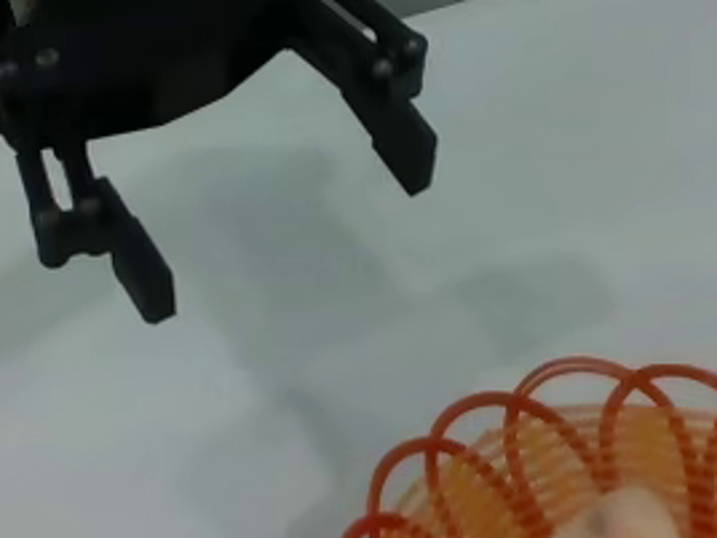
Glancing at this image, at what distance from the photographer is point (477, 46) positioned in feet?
2.48

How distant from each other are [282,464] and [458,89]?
0.843ft

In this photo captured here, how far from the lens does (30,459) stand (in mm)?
543

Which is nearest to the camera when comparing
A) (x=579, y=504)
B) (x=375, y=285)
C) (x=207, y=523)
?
(x=579, y=504)

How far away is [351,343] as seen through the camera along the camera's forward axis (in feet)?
1.85

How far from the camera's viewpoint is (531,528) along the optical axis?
41.2cm

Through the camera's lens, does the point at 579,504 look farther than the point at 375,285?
No

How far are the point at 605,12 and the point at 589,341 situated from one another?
0.873 ft

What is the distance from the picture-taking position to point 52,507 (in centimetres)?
51.8

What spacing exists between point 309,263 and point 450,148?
0.307 ft

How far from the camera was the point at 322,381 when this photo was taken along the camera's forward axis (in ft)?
1.80

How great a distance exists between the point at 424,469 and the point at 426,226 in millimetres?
196

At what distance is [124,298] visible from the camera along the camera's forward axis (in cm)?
61.9

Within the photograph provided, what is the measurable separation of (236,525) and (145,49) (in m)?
0.17

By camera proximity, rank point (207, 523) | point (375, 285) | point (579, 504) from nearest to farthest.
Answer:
point (579, 504) → point (207, 523) → point (375, 285)

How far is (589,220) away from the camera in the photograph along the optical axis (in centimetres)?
60.6

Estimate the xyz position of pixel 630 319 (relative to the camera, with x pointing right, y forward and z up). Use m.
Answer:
(0.091, 0.548, -0.017)

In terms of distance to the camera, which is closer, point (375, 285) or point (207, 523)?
point (207, 523)

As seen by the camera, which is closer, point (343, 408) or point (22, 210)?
point (343, 408)

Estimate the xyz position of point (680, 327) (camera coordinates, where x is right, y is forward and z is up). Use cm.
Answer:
(10.5, 53.8, -1.9)

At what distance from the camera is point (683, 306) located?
1.798 feet

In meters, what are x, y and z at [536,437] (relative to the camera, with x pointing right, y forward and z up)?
(0.046, 0.422, -0.043)

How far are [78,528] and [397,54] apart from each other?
0.20m
